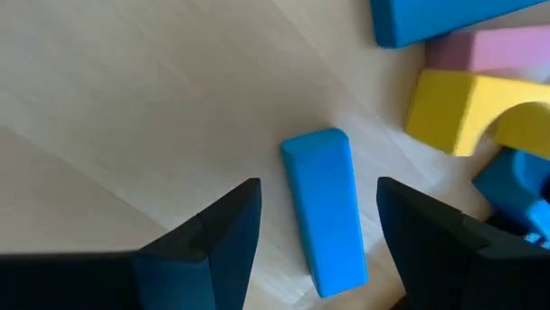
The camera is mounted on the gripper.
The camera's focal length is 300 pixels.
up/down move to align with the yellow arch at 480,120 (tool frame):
2.7 centimeters up.
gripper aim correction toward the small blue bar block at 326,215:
0.4 centimeters to the right / 1.4 centimeters down.
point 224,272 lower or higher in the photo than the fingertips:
Lower.
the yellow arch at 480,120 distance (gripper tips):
6.5 centimeters.
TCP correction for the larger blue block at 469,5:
5.4 centimeters to the right / 6.6 centimeters up.
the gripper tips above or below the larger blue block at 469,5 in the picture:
Below.
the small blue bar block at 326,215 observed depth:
12.2 centimeters.
